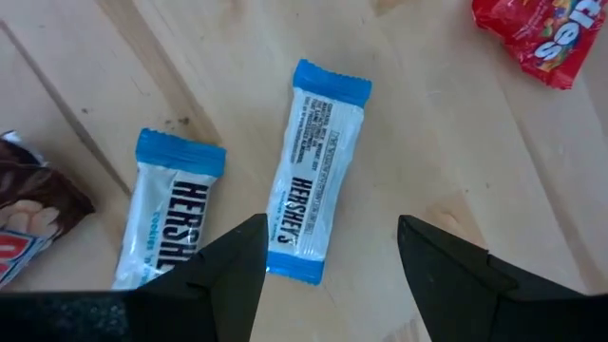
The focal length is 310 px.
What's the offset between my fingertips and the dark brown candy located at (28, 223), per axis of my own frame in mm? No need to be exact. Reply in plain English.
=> Head 107 mm left, 3 mm up and 4 mm back.
